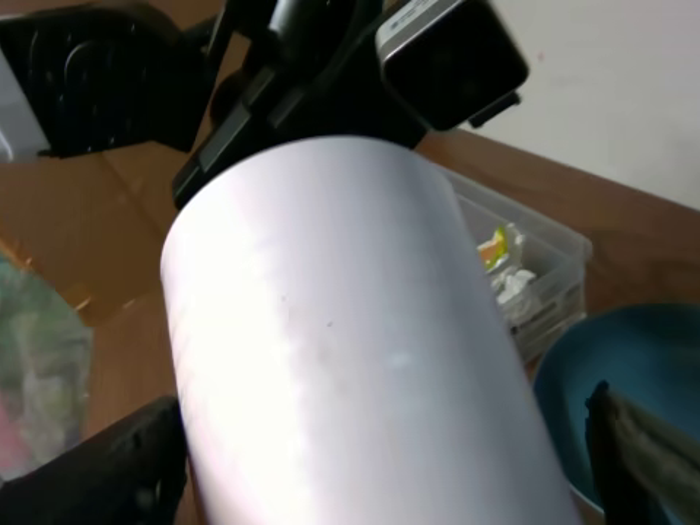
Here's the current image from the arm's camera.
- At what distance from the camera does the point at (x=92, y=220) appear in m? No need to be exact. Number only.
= 0.85
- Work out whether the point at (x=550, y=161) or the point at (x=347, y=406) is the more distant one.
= point at (x=550, y=161)
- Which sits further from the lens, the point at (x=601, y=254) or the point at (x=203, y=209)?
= point at (x=601, y=254)
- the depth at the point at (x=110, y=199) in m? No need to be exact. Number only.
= 0.84
